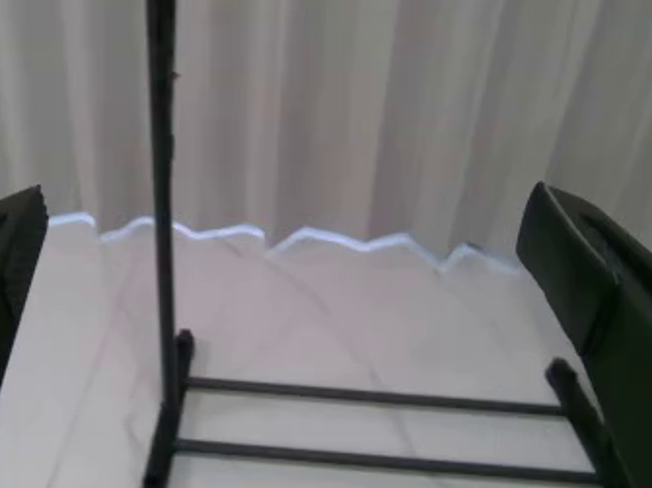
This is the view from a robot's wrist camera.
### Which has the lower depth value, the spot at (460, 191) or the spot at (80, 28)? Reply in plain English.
Of the spot at (460, 191) and the spot at (80, 28), the lower depth value goes to the spot at (80, 28).

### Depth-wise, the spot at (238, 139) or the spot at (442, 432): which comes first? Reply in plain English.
In this photo, of the spot at (238, 139) and the spot at (442, 432), the one closer to the camera is the spot at (442, 432).

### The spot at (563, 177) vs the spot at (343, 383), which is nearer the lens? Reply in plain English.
Between the spot at (563, 177) and the spot at (343, 383), the one that comes first in depth is the spot at (343, 383).

